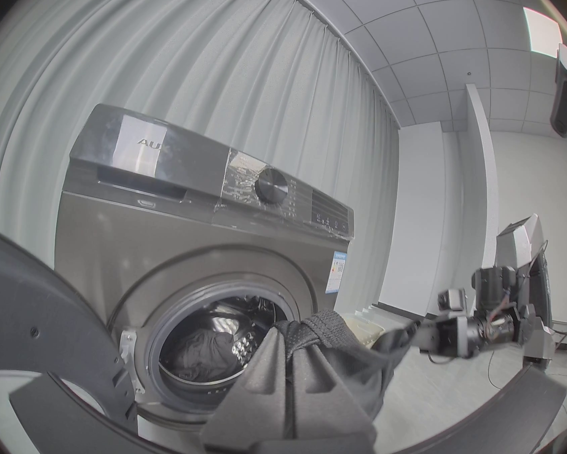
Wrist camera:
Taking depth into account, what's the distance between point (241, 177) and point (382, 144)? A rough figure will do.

The vector from point (241, 177) to point (382, 144) has a length of 8 ft.

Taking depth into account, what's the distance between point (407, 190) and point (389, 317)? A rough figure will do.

The vector from point (407, 190) to point (389, 317) has a length of 6 ft.

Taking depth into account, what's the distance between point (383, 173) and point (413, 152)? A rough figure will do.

The vector from point (383, 173) to point (413, 152) has a length of 3 ft.

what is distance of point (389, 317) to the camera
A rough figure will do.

Measured from the camera, point (389, 317) is 6 ft away.

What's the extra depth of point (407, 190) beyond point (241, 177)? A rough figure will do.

From the viewpoint, point (407, 190) is farther than point (241, 177) by approximately 6 ft.

